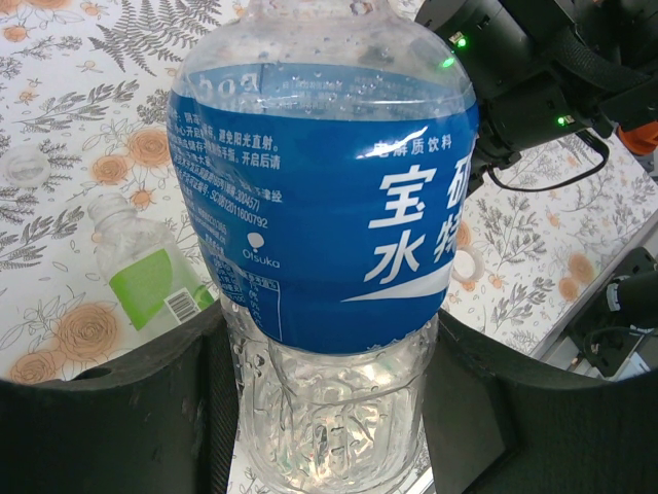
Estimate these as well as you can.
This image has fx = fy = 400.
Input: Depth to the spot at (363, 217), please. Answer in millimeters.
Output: Somewhere near 64 mm.
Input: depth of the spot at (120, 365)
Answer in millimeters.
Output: The depth is 81 mm.
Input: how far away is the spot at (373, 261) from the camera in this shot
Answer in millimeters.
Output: Estimated at 69 mm.
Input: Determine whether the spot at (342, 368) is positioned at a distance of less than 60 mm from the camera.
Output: No.
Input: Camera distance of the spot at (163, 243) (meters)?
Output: It's about 0.294 m away.
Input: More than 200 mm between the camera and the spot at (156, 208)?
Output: Yes.
